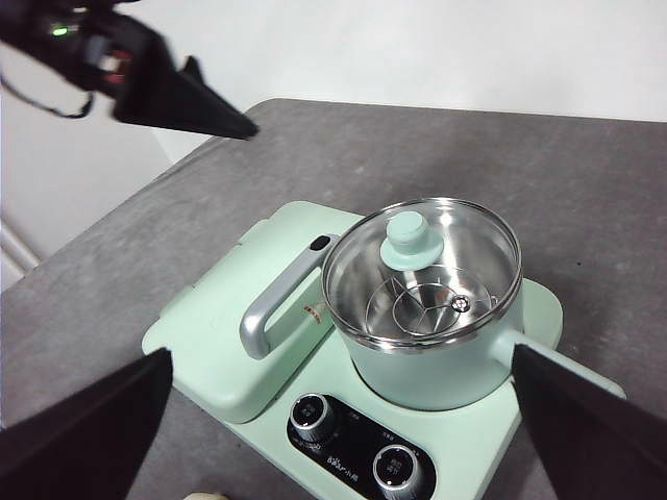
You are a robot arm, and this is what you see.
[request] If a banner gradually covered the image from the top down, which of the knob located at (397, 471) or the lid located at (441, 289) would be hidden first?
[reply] the lid
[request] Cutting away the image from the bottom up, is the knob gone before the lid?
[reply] yes
